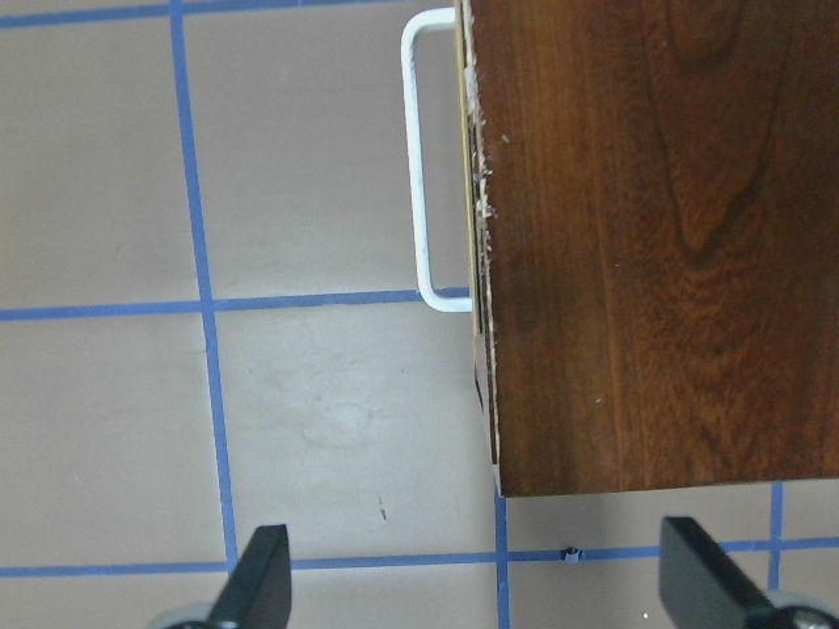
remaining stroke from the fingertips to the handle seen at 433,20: 19.2 cm
